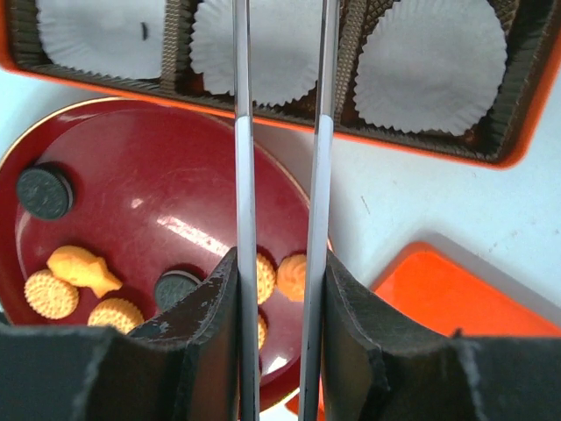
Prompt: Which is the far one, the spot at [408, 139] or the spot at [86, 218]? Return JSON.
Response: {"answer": "spot at [86, 218]"}

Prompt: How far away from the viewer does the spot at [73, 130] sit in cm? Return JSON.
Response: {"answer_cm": 29.5}

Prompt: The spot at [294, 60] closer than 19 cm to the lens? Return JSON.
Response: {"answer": false}

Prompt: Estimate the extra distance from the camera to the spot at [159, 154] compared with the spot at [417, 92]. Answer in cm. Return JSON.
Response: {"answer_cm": 4.3}

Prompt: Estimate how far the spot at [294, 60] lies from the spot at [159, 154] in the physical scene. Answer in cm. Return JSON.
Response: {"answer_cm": 12.5}

